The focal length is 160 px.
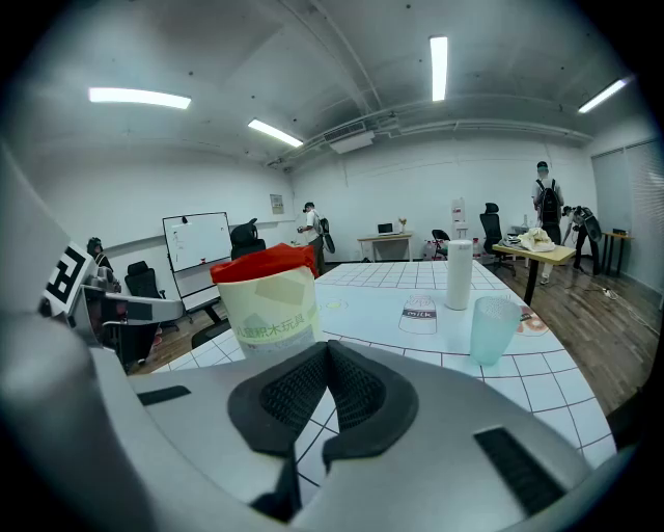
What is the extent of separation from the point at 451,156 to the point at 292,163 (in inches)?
165.97

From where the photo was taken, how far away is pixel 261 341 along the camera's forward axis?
0.722 ft

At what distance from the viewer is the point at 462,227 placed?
2557 mm

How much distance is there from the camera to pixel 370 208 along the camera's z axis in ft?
11.775

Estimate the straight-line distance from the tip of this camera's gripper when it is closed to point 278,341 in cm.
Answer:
15.7

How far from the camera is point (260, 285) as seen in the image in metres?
0.207

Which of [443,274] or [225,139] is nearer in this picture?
[443,274]

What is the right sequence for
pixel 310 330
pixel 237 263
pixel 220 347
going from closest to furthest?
pixel 237 263, pixel 310 330, pixel 220 347

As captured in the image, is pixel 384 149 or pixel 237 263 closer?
pixel 237 263

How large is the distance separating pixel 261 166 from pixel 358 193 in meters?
2.677

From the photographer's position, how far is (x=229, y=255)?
2.833 m

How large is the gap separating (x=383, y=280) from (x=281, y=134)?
3.027m

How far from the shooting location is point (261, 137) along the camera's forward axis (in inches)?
109.98

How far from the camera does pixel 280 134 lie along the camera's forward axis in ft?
7.357

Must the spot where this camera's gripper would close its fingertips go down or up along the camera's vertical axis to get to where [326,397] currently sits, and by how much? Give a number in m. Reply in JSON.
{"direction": "down", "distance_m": 0.149}

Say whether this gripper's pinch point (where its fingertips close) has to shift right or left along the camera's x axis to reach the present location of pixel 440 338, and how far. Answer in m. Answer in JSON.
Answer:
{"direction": "right", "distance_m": 0.233}

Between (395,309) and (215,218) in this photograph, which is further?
(215,218)

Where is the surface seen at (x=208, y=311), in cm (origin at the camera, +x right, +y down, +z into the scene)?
(-94.8, 37.3, 102.0)

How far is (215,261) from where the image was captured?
2607 millimetres

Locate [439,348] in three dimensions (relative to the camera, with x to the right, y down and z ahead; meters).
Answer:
(0.207, 0.160, 0.239)

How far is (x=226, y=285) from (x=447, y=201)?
3848 millimetres

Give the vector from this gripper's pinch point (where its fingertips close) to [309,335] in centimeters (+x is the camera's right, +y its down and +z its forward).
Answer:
(-2.9, 7.5, 15.8)

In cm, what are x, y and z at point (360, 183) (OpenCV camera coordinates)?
(75.7, -195.9, 356.9)

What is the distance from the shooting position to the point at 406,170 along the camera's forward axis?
2.982 metres

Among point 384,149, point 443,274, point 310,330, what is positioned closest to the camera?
point 310,330

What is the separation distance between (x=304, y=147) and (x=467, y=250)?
13.896 feet

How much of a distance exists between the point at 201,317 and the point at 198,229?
1.540 m
